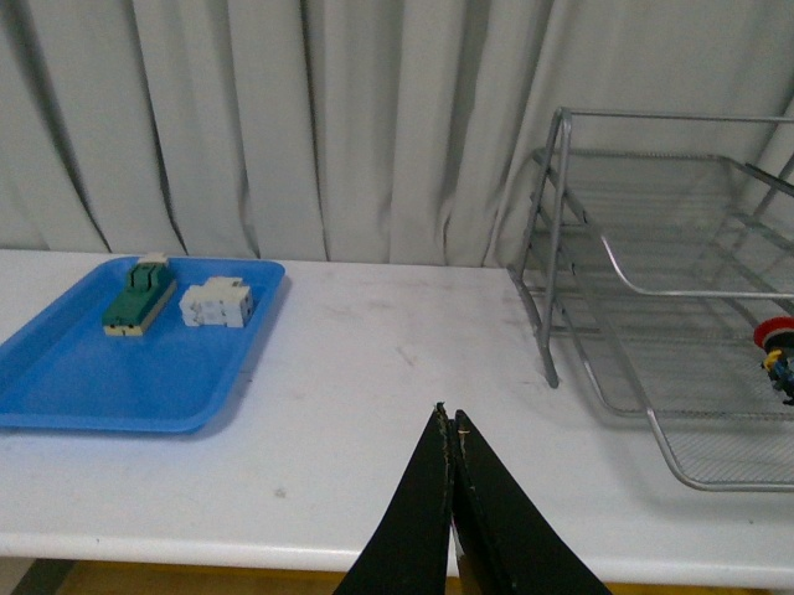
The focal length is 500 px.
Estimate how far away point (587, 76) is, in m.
0.565
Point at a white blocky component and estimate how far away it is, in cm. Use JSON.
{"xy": [221, 300], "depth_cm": 61.1}
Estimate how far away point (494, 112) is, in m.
0.596
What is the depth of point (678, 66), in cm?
56.2
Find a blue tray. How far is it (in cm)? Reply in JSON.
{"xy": [70, 377], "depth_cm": 53.3}
